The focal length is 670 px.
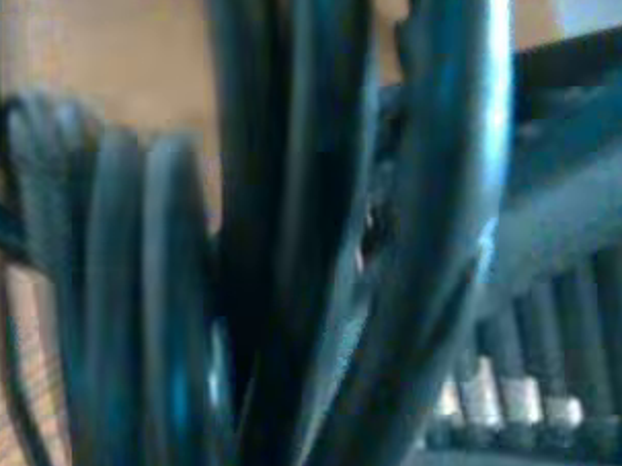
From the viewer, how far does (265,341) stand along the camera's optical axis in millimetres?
68

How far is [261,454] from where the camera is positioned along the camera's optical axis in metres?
0.07

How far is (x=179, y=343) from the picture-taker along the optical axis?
6.2 centimetres

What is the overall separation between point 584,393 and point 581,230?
0.87 inches

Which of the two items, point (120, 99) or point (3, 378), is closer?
point (3, 378)

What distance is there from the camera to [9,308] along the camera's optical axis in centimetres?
33.2

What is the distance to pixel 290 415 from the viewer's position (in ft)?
0.22

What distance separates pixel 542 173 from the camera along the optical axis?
0.09 meters

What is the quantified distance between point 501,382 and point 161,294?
0.05 m

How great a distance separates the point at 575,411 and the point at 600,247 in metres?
0.02

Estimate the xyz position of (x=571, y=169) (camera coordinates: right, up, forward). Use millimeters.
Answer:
(30, 7, 85)

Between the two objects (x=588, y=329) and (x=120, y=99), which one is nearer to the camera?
(x=588, y=329)

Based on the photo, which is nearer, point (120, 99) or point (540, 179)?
point (540, 179)

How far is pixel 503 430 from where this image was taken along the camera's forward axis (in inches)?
3.60

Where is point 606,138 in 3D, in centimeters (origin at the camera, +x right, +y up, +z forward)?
(3.4, 1.1, 8.5)

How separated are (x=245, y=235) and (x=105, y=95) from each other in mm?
467

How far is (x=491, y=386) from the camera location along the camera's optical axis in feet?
0.30

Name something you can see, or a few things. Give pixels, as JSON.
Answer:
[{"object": "cords", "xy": [163, 300]}]
